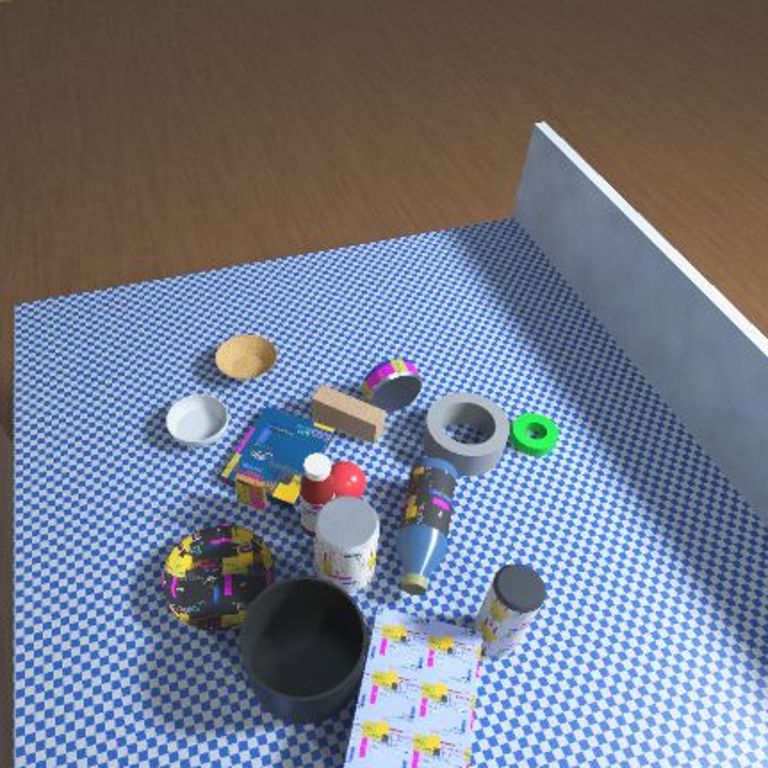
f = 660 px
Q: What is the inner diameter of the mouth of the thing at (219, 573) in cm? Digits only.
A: 13.1
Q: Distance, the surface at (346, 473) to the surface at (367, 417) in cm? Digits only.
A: 10.8
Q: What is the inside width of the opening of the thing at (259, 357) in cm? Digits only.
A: 9.3
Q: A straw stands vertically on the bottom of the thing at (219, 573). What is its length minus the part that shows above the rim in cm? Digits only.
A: 3.0
